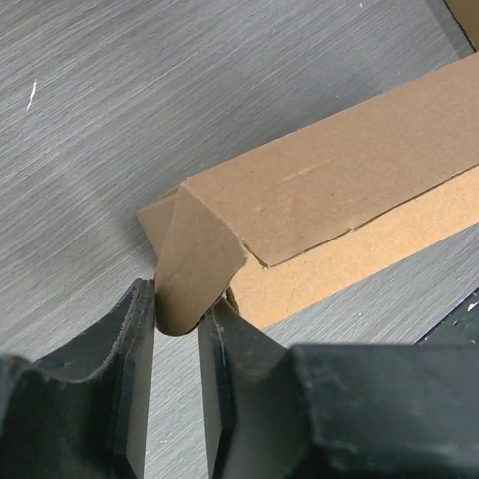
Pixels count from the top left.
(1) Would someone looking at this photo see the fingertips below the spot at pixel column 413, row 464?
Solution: No.
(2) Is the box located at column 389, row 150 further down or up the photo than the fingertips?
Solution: Up.
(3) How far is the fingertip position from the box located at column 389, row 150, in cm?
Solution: 10.5 centimetres.
